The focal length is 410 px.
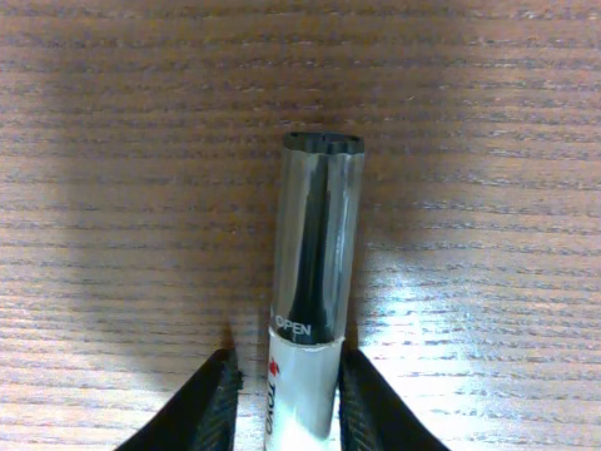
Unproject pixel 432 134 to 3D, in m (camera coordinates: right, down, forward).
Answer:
(0.026, -0.018, 0.080)

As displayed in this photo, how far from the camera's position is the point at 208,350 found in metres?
0.09

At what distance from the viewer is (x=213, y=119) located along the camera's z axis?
7.8cm

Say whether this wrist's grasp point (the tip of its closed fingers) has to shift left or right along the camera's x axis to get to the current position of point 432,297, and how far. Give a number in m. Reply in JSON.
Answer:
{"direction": "right", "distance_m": 0.033}

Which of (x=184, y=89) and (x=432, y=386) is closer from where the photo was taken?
(x=184, y=89)

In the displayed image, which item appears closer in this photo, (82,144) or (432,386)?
(82,144)

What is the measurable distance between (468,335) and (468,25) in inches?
2.58

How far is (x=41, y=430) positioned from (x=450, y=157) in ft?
0.39

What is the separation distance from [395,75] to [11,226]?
8.4 cm

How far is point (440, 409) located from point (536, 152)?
0.06 metres

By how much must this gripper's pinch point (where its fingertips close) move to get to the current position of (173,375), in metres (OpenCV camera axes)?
(-0.026, 0.002, 0.001)

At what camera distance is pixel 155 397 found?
9.8 centimetres

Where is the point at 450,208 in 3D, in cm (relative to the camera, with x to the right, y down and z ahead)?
(3.1, -0.4, 8.5)

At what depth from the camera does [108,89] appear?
0.08 metres

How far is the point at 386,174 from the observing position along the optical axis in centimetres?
8.2

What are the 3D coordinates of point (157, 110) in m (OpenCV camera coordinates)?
(-0.028, -0.022, 0.077)

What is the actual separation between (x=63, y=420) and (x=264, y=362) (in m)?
0.05

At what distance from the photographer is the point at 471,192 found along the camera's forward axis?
0.276 ft

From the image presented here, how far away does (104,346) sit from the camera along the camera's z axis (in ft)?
0.31

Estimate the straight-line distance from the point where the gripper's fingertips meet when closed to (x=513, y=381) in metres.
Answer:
0.06

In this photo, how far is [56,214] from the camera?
8.3 centimetres

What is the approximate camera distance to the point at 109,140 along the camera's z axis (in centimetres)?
7.9

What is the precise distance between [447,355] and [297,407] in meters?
0.04

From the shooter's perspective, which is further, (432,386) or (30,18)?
(432,386)
